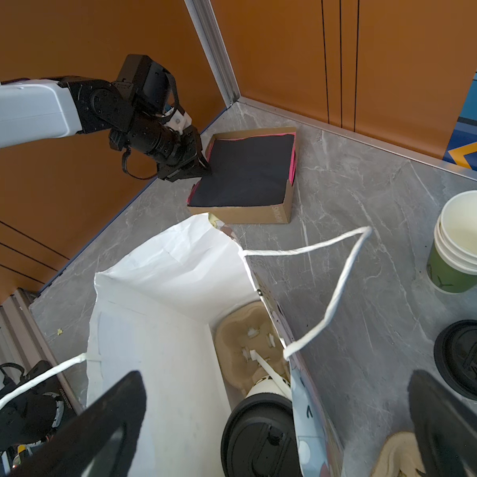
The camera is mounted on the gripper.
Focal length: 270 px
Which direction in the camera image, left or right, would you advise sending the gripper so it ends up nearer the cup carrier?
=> Left.
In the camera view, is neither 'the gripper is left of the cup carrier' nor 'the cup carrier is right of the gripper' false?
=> No.
